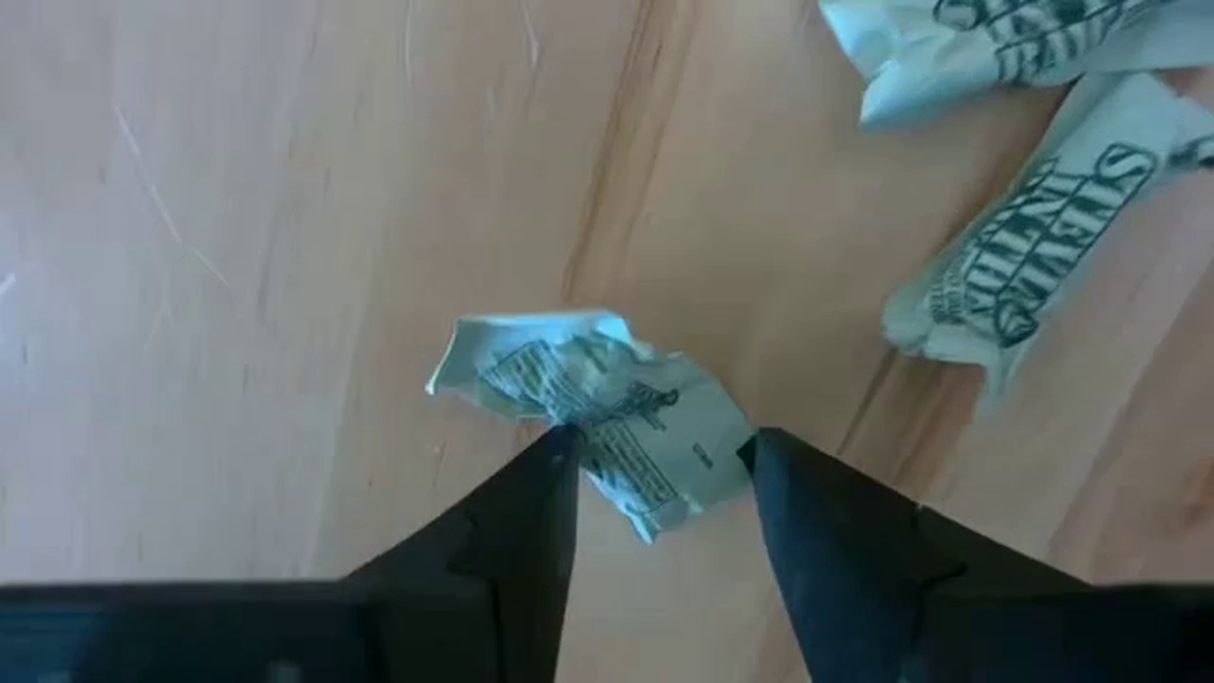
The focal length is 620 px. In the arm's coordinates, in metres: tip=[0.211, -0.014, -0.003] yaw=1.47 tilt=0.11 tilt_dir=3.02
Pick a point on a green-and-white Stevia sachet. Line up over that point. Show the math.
Green-and-white Stevia sachet: pixel (1131, 131)
Going straight down, the gripper lands at: (669, 454)
Offset right in the picture ≈ 0.063 m
Offset up in the picture ≈ 0.054 m
Picture right, in the arm's axes = (cos(yaw), sin(yaw)) = (cos(1.47), sin(1.47)) = (0.101, 0.995)
Picture up, in the arm's axes = (-sin(yaw), cos(yaw)) = (-0.995, 0.101)
Move = offset right · picture right + offset up · picture up = 0.063 · (0.101, 0.995) + 0.054 · (-0.995, 0.101) = (-0.047, 0.068) m
New position = tip + move = (0.211, -0.014) + (-0.047, 0.068) = (0.164, 0.054) m
Distance to move = √((-0.047)² + 0.068²) = 0.083 m
Already lined up (within 0.02 m)? 0.083 ≥ 0.02, so no
